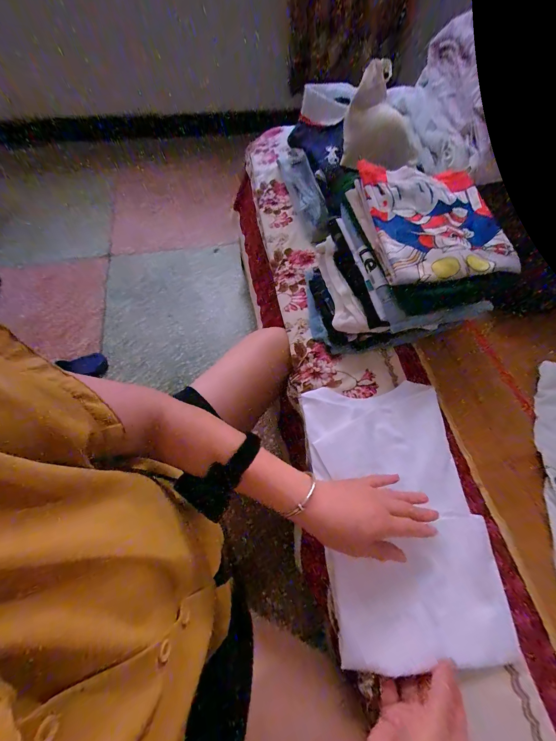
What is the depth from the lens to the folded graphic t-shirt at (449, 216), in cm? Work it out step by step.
Opposite edges: (359, 163), (520, 271)
True size across the view ≈ 29.7 cm
Size in the image = √((520 - 359)² + (271 - 163)²) = 194 px
Focal length ≈ 270 px
Depth = focal length · true size / size in the image = 270 · 29.7 / 194 = 41.3 cm
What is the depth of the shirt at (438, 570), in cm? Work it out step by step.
Opposite edges: (384, 393), (429, 670)
True size across the view ≈ 39.6 cm
Size in the image = √((429 - 384)² + (670 - 393)²) = 281 px
Depth = focal length · true size / size in the image = 270 · 39.6 / 281 = 38.0 cm
